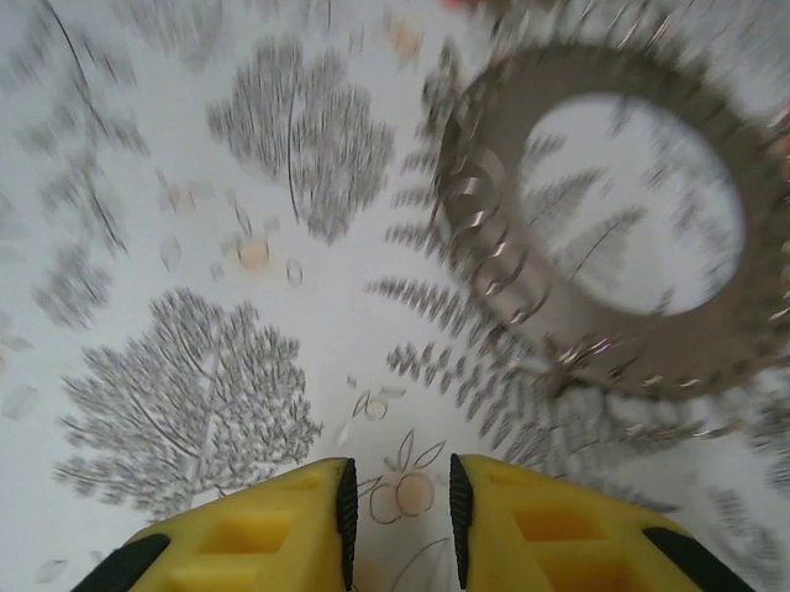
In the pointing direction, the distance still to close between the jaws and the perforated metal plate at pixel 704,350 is 6.2 cm.
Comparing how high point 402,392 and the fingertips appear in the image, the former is higher.
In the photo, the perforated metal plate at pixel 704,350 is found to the right of the gripper.
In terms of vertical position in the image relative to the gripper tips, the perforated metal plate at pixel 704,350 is further up.
